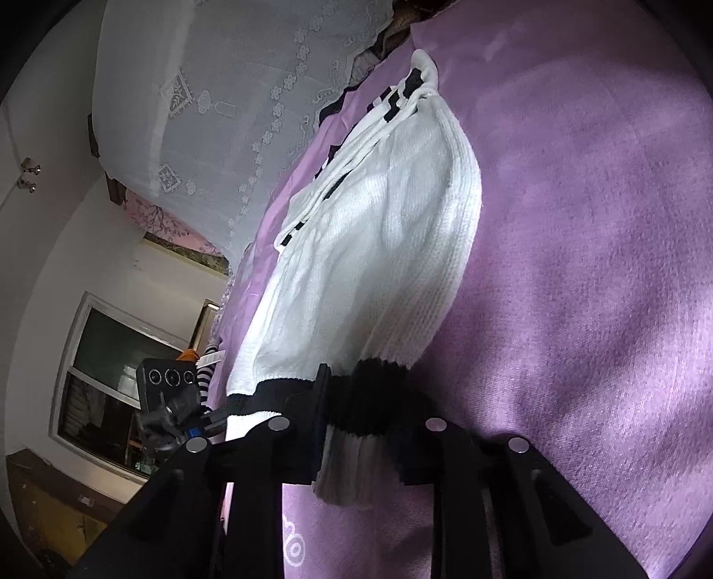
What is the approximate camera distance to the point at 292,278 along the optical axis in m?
0.267

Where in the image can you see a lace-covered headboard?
[201, 112]

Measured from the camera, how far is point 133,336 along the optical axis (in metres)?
1.504

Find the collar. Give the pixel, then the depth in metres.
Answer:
(424, 71), 0.225 metres

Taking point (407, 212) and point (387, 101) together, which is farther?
point (387, 101)

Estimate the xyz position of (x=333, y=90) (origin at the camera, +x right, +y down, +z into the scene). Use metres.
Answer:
(-0.071, -0.597, 0.598)

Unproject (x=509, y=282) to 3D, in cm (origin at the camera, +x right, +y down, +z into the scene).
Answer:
(5.3, -0.7, 8.6)

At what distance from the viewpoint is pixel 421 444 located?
7.1 centimetres

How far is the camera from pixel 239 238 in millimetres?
1171

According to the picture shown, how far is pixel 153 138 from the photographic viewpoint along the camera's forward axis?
2.361ft

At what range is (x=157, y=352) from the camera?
1.606m

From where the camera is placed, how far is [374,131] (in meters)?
0.265

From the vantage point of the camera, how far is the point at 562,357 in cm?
6.1

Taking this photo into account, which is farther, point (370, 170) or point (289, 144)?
point (289, 144)

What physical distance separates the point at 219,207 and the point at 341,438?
1.246 metres

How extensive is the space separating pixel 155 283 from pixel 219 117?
1440mm

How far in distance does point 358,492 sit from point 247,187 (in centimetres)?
112.9

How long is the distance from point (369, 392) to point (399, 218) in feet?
0.347

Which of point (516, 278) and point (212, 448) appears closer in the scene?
point (212, 448)
